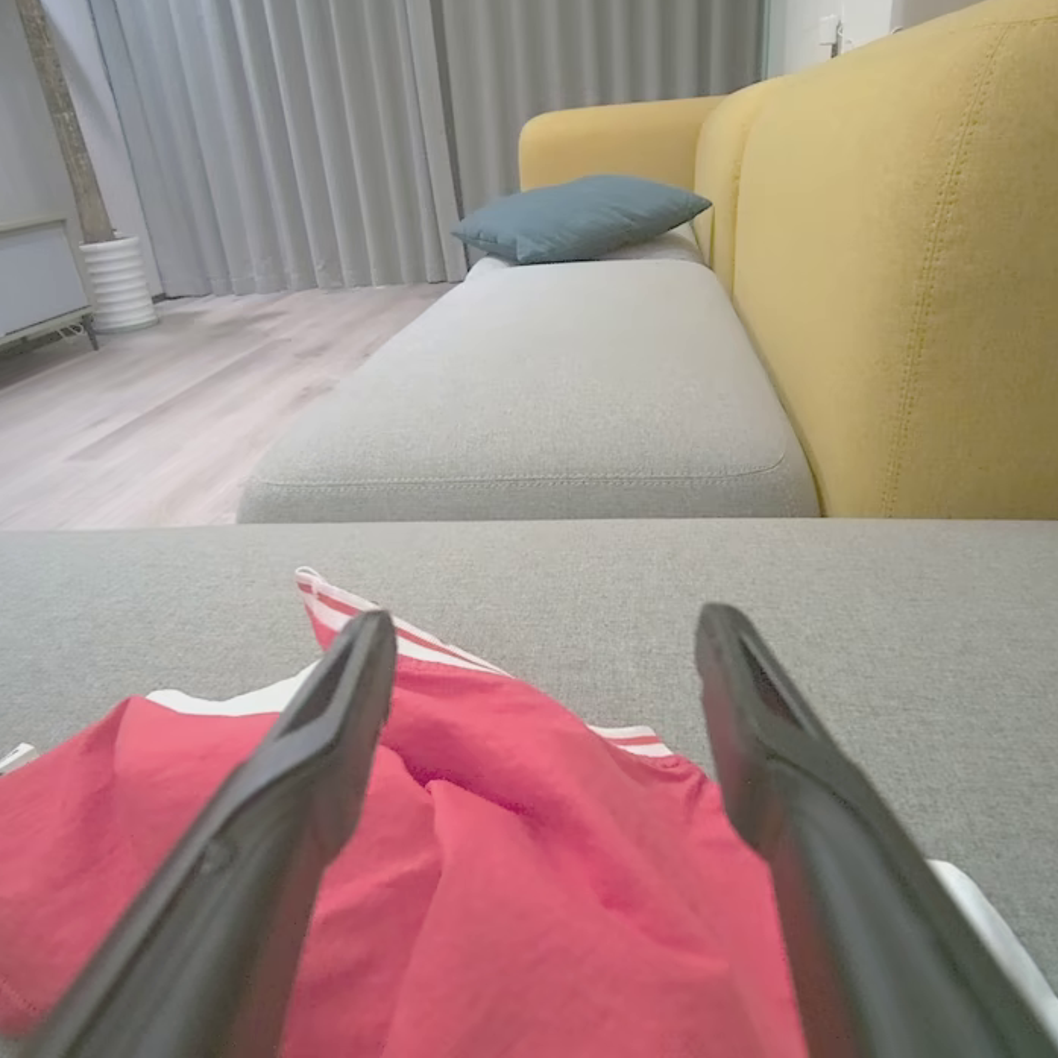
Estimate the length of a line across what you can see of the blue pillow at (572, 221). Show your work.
Physical span ≈ 52.4 cm
Edge pixels: (473, 245), (689, 193)
Apparent span = √((689 - 473)² + (245 - 193)²) = 222 px
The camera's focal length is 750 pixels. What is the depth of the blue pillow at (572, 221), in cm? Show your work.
Depth = focal length · physical span / apparent span = 750 · 52.4 / 222 = 177.0 cm
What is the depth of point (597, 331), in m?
1.015
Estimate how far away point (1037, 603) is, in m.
0.377
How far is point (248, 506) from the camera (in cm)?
73.9
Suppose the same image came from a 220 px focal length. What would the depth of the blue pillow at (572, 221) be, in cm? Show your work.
Depth = focal length · physical span / apparent span = 220 · 52.4 / 222 = 51.9 cm
